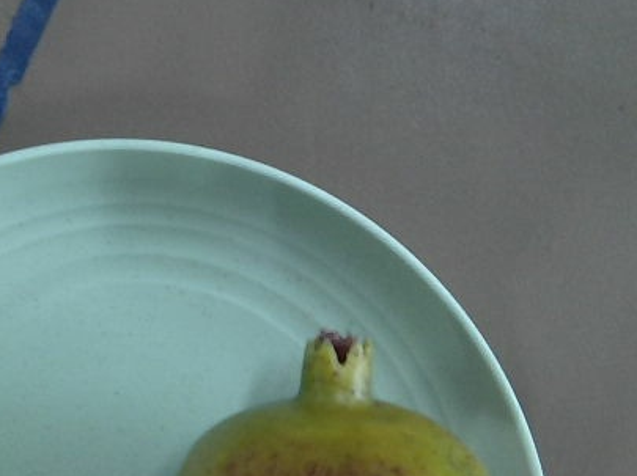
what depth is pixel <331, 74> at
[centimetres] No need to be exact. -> approx. 22 centimeters
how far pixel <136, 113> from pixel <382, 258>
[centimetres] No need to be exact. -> approx. 9 centimeters
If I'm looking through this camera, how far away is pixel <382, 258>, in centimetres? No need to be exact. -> approx. 20 centimeters
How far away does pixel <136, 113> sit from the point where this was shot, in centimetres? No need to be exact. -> approx. 22 centimeters
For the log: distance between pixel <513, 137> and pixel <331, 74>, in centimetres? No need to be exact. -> approx. 6 centimeters
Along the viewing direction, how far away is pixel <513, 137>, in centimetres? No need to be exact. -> approx. 22 centimeters
